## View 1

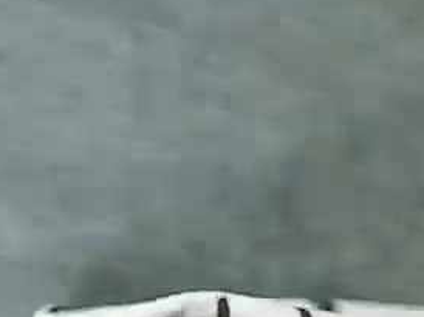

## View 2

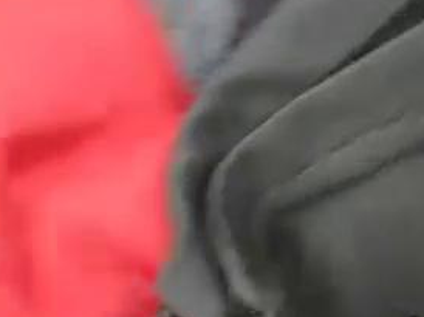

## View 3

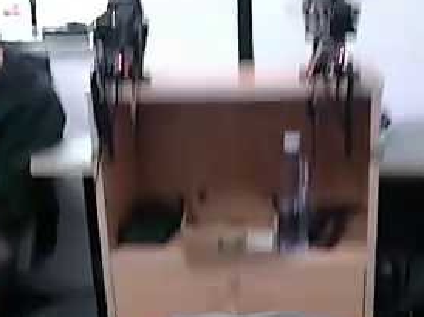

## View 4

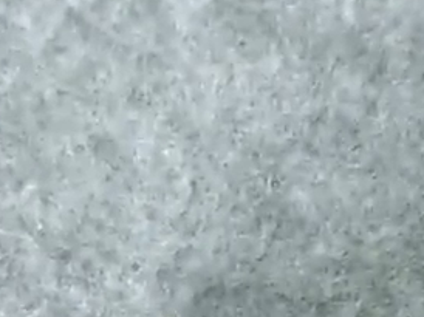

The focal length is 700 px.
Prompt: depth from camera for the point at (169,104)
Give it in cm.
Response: about 16.2 centimetres

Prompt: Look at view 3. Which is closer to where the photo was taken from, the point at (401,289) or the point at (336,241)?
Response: the point at (336,241)

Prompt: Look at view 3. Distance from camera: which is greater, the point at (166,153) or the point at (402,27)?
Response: the point at (402,27)

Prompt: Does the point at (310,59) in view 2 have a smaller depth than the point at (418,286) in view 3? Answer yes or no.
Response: yes

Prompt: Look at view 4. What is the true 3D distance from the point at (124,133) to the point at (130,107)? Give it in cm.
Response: about 0.6 centimetres

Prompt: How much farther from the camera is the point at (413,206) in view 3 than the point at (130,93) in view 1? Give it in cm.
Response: 148.4 centimetres

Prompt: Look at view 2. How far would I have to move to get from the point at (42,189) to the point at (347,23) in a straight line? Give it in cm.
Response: about 7.5 centimetres

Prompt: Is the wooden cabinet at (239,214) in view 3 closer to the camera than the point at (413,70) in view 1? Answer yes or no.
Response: no

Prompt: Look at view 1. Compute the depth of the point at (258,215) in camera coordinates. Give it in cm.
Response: about 14.0 centimetres

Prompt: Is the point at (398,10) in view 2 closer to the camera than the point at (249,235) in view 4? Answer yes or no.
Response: yes

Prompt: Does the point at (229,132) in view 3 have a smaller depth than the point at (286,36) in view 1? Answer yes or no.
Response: no

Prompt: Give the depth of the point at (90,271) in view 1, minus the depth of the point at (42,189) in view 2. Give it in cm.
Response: -2.4 centimetres

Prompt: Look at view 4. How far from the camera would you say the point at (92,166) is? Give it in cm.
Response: about 16.2 centimetres

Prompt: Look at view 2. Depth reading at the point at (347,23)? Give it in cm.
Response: about 13.9 centimetres

